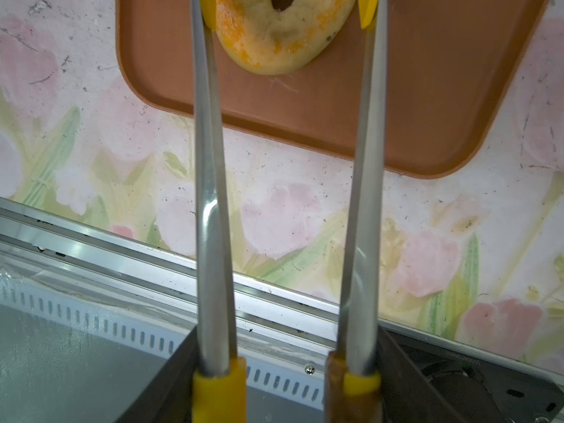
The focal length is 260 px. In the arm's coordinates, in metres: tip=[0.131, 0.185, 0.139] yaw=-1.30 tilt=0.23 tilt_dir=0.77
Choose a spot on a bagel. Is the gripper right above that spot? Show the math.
Bagel: at (270, 40)
Spot straight below the gripper: (302, 210)
Gap right in the image ≈ -0.021 m
Gap up in the image ≈ 0.114 m
Image right, in the arm's axes = (cos(yaw), sin(yaw)) = (cos(-1.30), sin(-1.30)) = (0.267, -0.964)
Image up, in the arm's axes = (-sin(yaw), cos(yaw)) = (0.964, 0.267)
Move = gap right · image right + gap up · image up = -0.021 · (0.267, -0.964) + 0.114 · (0.964, 0.267) = (0.104, 0.051) m
Goal = tip + move = (0.131, 0.185) + (0.104, 0.051) = (0.235, 0.236) m
Distance to move = √(0.104² + 0.051²) = 0.116 m
Lined up (within 0.02 m)? 0.116 ≥ 0.02, so no
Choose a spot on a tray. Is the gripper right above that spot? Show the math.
Tray: at (463, 15)
Spot straight below the gripper: (302, 210)
Gap right in the image ≈ 0.100 m
Gap up in the image ≈ 0.133 m
Image right, in the arm's axes = (cos(yaw), sin(yaw)) = (cos(-1.30), sin(-1.30)) = (0.267, -0.964)
Image up, in the arm's axes = (-sin(yaw), cos(yaw)) = (0.964, 0.267)
Move = gap right · image right + gap up · image up = 0.100 · (0.267, -0.964) + 0.133 · (0.964, 0.267) = (0.155, -0.061) m
Goal = tip + move = (0.131, 0.185) + (0.155, -0.061) = (0.286, 0.124) m
Distance to move = √(0.155² + (-0.061)²) = 0.167 m
Lined up (within 0.02 m)? 0.167 ≥ 0.02, so no
